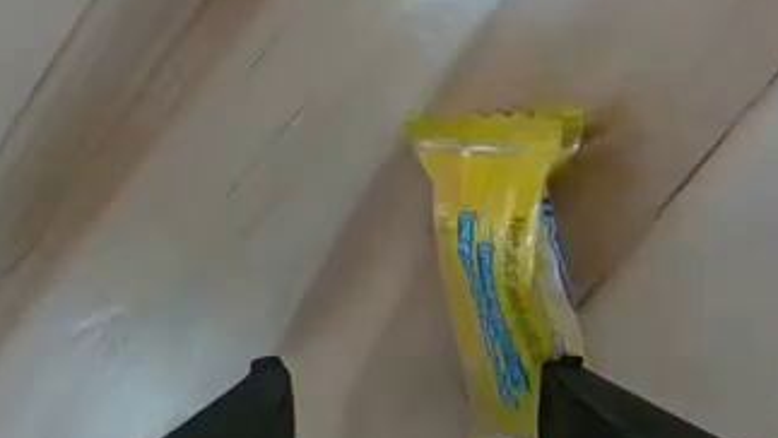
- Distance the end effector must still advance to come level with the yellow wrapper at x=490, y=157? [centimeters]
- 0.9 cm.
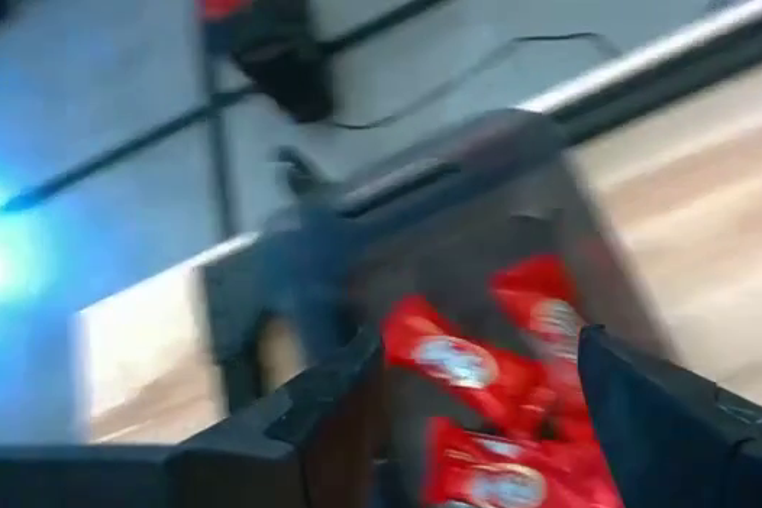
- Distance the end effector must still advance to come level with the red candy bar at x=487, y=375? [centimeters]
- 9.0 cm.
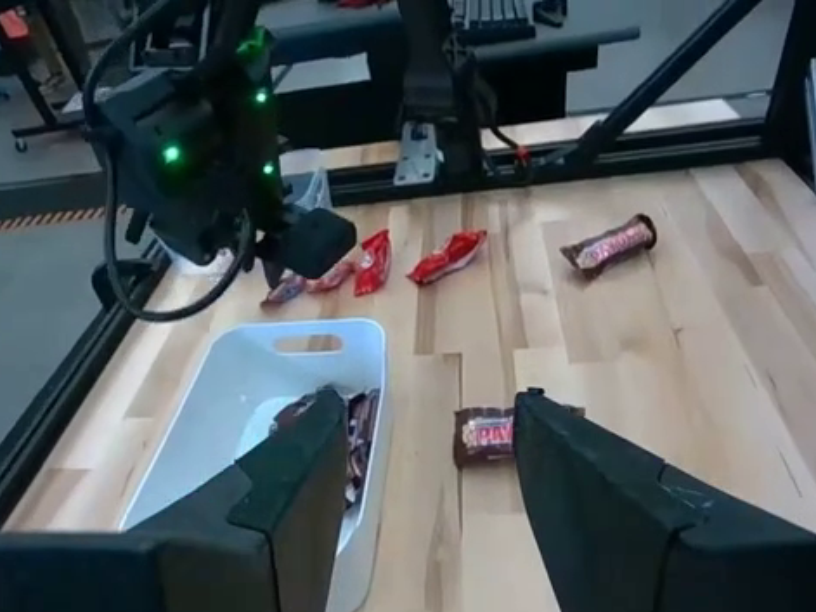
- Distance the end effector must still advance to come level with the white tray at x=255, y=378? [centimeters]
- 32.5 cm.
